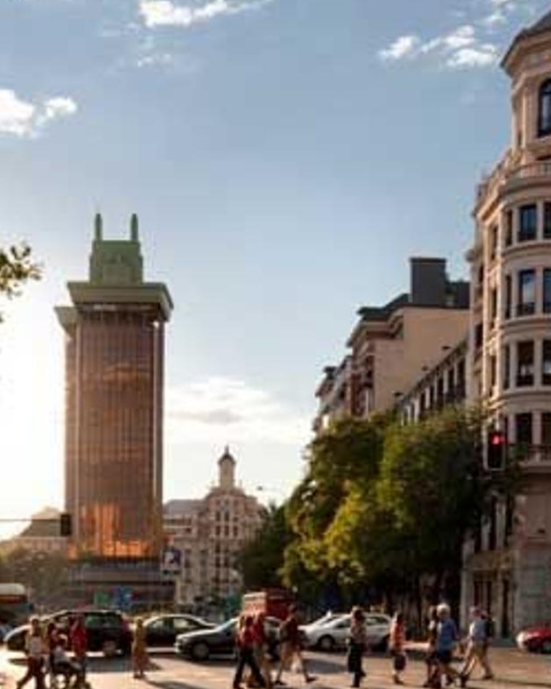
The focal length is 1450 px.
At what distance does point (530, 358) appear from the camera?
6738 centimetres

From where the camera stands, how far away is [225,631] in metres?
46.2

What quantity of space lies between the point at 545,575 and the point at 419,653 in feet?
42.7

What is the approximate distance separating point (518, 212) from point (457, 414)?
32.8ft

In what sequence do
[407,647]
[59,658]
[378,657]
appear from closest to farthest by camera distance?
[59,658] → [378,657] → [407,647]

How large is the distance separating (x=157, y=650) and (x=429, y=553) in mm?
18724

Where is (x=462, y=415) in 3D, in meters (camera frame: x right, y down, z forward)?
(8.83, 3.36, 68.69)

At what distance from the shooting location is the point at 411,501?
2636 inches

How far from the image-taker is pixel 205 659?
46263mm

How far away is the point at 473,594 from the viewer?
7505 cm

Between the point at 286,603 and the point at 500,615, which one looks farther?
the point at 500,615

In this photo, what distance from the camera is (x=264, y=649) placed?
31468mm

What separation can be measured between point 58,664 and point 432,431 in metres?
39.0

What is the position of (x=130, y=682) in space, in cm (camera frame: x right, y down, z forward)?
(-339, 790, 3447)

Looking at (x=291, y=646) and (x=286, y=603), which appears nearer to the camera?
(x=291, y=646)

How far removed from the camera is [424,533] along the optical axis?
66.7 meters

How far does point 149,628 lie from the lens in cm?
5351

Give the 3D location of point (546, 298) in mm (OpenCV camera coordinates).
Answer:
(12594, -2159, 67267)

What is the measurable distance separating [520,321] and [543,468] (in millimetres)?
6910

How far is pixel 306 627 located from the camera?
58.4 metres

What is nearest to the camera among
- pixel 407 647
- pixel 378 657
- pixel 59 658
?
pixel 59 658

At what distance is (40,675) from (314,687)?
5.78 metres
